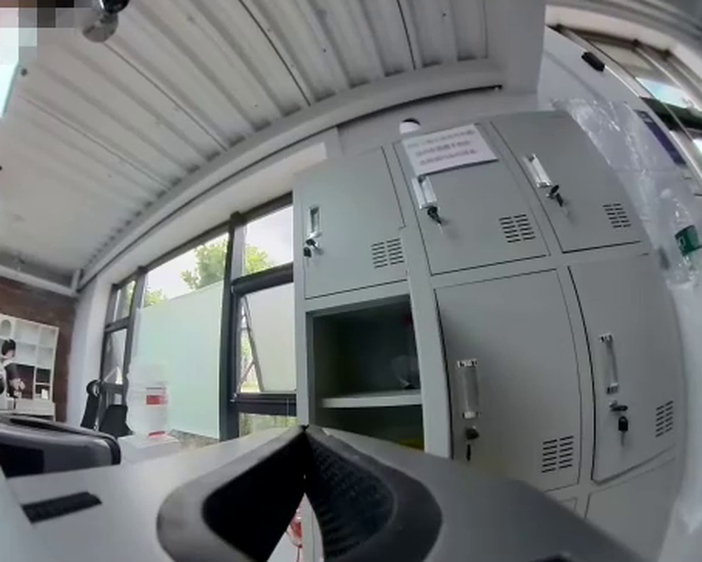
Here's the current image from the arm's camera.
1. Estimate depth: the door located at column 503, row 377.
37.4 cm
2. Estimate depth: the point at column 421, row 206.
54.3 cm
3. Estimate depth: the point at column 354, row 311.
54.6 cm
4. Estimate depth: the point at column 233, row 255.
162.5 cm
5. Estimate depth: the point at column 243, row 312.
154.2 cm
